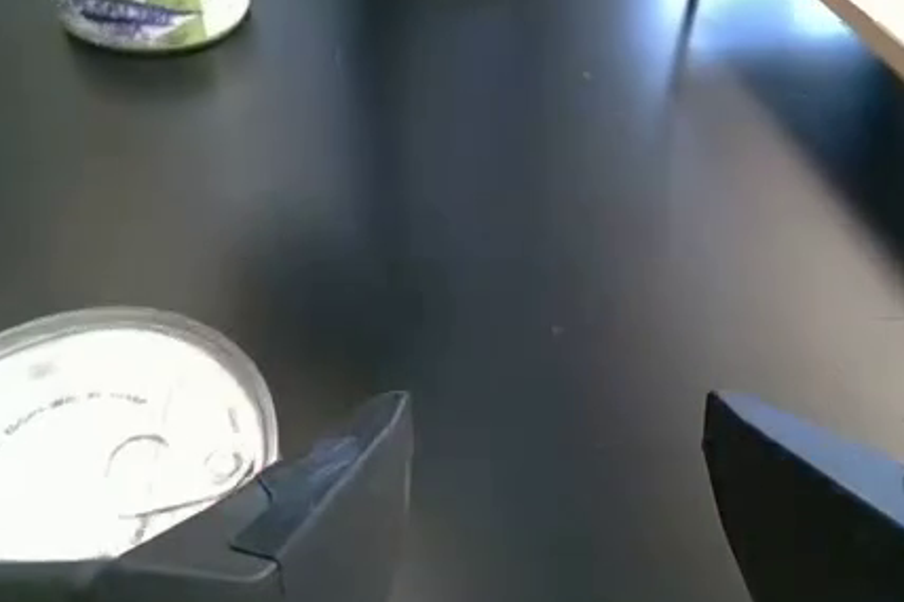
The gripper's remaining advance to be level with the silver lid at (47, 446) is 3.4 cm.
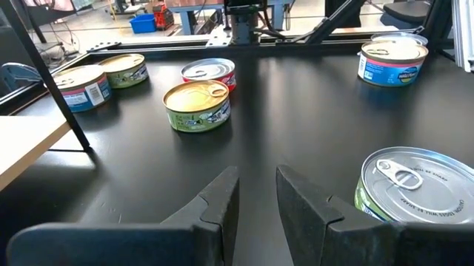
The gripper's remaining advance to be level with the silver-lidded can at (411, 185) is 5.3 cm.
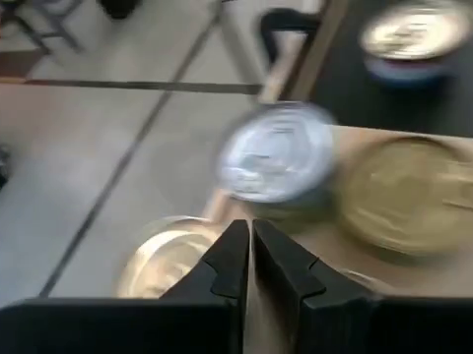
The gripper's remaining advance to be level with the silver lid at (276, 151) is 11.7 cm.
